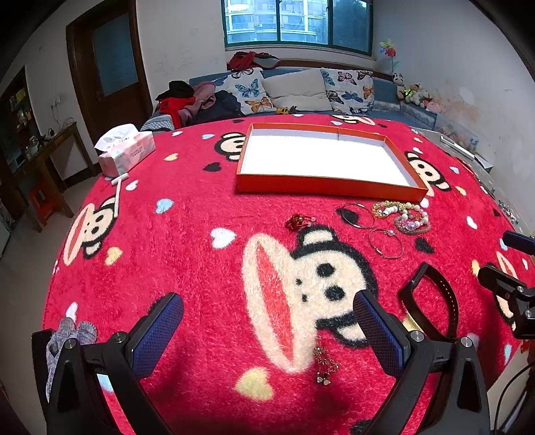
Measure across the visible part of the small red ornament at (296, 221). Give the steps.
Real span ≈ 3.3 cm
Endpoints: (285, 227), (309, 216)
Span in pixels = √((309 − 285)² + (227 − 216)²) = 26 px
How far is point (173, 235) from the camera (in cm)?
23.9
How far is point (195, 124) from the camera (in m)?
1.276
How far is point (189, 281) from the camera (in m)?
0.197
